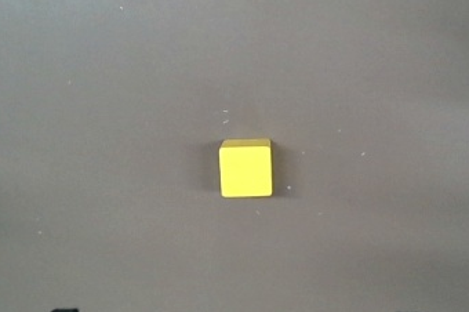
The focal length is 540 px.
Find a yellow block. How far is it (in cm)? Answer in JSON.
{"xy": [244, 158], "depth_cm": 51.4}
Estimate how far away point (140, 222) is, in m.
0.582
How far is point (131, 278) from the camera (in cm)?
59.2
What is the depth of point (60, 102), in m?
0.563
